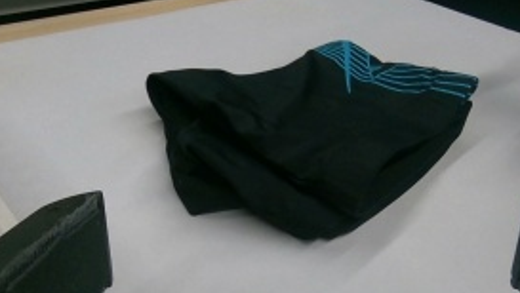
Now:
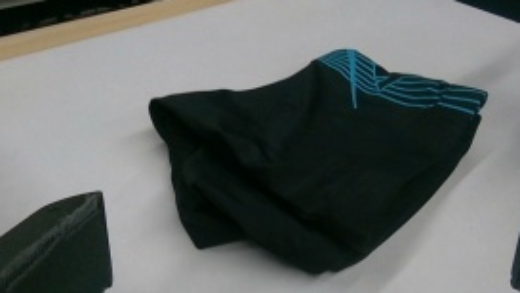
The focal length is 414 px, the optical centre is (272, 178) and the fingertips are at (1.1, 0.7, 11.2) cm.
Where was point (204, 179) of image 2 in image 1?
[199, 142]
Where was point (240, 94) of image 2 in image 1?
[238, 76]
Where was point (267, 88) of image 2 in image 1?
[264, 74]
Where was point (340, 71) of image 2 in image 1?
[335, 60]
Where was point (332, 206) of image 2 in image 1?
[326, 171]
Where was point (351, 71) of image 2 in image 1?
[346, 60]
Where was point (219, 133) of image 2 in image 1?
[215, 104]
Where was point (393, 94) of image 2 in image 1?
[386, 80]
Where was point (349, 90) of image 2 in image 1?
[344, 77]
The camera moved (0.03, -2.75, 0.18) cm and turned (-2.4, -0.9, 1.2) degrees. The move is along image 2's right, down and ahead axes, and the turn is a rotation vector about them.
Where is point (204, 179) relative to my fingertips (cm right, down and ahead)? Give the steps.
In image 1: (199, 142)
Lens distortion: small
Corrected for the turn = (199, 142) rotated by (2.4, 0.9, -1.2) degrees = (204, 126)
Parallax in y = 126 - 179 = -53 px
Pixels from centre = 126 - 178 = -52 px
Depth = (focal length · move down - pixels from centre · move ahead) / parallax = (414 · (-2.75) - (-52) · 0.18) / (-53) = (-1138.5 - (-9.36)) / (-53) = -1129.14 / (-53) = 21.3 cm
Right of the camera = (x - centre x) · depth / focal length = (204 - 272) · 21.3 / 414 = -3.5 cm
Down from the camera = (y - centre y) · depth / focal length = (179 - 178) · 21.3 / 414 = 0.1 cm
Offset = (right, down, depth) - fingertips = (-3.5, 0.1, 21.3) - (1.1, 0.7, 11.2) = (-4.6, -0.6, 10.1) cm
If I closed now, would that point be between the fingertips? no
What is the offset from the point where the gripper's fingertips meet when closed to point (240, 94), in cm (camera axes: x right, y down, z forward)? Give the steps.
In image 1: (238, 76)
Lens distortion: small
Corrected for the turn = (238, 76) rotated by (2.4, 0.9, -1.2) degrees = (242, 58)
Parallax in y = 58 - 94 = -36 px
Pixels from centre = 58 - 178 = -120 px
Depth = (focal length · move down - pixels from centre · move ahead) / parallax = (414 · (-2.75) - (-120) · 0.18) / (-36) = (-1138.5 - (-21.6)) / (-36) = -1116.9 / (-36) = 31.0 cm
Right of the camera = (x - centre x) · depth / focal length = (240 - 272) · 31.0 / 414 = -2.4 cm
Down from the camera = (y - centre y) · depth / focal length = (94 - 178) · 31.0 / 414 = -6.3 cm
Offset = (right, down, depth) - fingertips = (-2.4, -6.3, 31.0) - (1.1, 0.7, 11.2) = (-3.5, -7.0, 19.8) cm
If I closed now, would that point be between the fingertips? no
